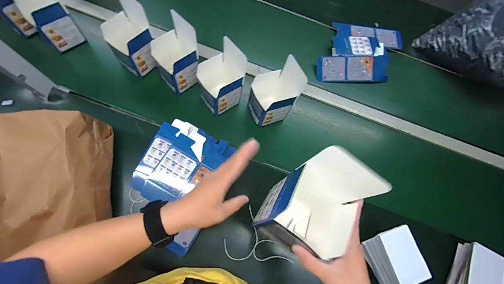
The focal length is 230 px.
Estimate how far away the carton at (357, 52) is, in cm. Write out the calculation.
Endpoints: (317, 59), (389, 59)
True size ≈ 24.0 cm
Size in pixels = 389 - 317 = 72 px
Distance from the camera = focal length * true size / size in pixels = 230 * 24.0 / 72 = 76.7 cm
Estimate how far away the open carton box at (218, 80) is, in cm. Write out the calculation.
Endpoints: (201, 98), (245, 55)
True size ≈ 16.0 cm
Size in pixels = sqrt((245 - 201)^2 + (98 - 55)^2) = 62 px
Distance from the camera = focal length * true size / size in pixels = 230 * 16.0 / 62 = 59.4 cm
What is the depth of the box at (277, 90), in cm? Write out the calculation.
Endpoints: (249, 110), (305, 74)
True size ≈ 17.0 cm
Size in pixels = sqrt((305 - 249)^2 + (110 - 74)^2) = 67 px
Distance from the camera = focal length * true size / size in pixels = 230 * 17.0 / 67 = 58.4 cm
